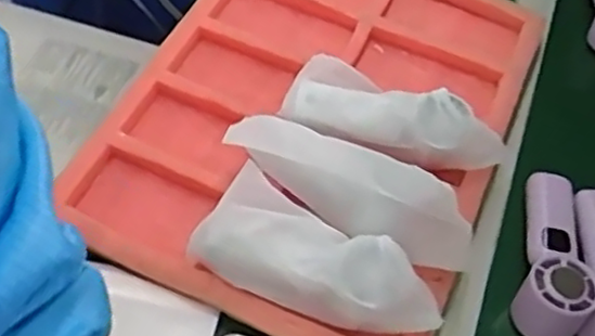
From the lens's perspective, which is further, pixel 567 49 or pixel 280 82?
pixel 567 49

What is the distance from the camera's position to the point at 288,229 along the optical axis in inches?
21.50

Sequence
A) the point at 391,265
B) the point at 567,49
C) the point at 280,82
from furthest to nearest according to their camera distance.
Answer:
the point at 567,49 → the point at 280,82 → the point at 391,265

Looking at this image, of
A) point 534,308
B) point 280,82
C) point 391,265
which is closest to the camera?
point 391,265

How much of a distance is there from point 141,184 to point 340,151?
18.0 cm

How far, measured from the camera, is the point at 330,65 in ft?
2.15

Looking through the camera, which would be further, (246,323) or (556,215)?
(556,215)

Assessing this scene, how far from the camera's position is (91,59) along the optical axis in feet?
3.57

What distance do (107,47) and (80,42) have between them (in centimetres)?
4.3

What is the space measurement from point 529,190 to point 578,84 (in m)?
0.20

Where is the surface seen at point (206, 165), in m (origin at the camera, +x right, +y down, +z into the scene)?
(-0.079, -0.002, 0.615)

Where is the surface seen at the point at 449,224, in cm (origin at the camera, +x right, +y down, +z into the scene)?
(11.6, 4.3, 54.6)

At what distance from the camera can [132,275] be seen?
56.7 cm

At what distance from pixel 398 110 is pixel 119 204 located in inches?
9.93

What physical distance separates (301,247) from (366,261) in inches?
1.95

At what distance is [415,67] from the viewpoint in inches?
28.52

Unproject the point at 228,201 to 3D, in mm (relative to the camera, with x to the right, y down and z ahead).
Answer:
(-55, 26, 565)

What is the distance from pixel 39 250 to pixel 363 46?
470 millimetres

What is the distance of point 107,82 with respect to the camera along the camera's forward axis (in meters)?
1.06

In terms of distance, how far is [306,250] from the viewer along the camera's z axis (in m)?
0.53

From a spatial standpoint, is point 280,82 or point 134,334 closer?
point 134,334

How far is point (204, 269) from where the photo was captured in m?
0.56

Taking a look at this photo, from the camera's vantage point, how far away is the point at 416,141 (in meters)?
0.60
